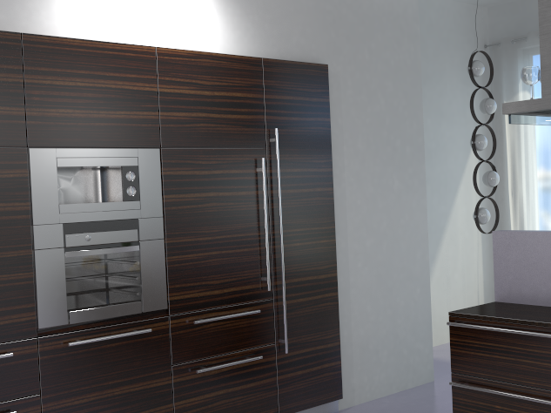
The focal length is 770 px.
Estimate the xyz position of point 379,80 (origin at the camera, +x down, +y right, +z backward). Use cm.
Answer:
(-97, 81, -593)

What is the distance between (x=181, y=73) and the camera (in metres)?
4.72

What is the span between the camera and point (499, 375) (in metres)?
4.26

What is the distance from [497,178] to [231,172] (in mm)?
3194

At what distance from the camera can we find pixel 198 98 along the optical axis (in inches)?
189

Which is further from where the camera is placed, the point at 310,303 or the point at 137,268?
the point at 310,303

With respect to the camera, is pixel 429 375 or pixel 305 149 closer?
pixel 305 149

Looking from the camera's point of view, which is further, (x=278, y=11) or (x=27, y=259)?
(x=278, y=11)

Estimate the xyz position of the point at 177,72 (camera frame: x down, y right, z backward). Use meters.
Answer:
(-0.81, -0.59, -4.70)

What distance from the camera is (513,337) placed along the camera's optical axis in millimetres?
4183

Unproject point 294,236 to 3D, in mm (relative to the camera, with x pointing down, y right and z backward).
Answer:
(205, 133, -5271)

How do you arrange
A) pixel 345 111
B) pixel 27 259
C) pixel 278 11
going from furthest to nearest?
pixel 345 111 → pixel 278 11 → pixel 27 259

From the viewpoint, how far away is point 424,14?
24.9ft

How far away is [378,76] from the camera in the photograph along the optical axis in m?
5.91

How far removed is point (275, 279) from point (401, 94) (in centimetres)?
193

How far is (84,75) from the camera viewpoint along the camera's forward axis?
4.33 metres

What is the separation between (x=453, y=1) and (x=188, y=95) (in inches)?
166

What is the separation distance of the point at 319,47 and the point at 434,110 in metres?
2.52

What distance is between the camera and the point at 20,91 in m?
4.10

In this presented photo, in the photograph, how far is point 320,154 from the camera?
544 cm

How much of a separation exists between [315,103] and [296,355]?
5.76 ft

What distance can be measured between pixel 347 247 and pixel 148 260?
170 cm

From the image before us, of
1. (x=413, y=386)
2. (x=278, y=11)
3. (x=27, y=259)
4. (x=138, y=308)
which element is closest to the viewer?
(x=27, y=259)
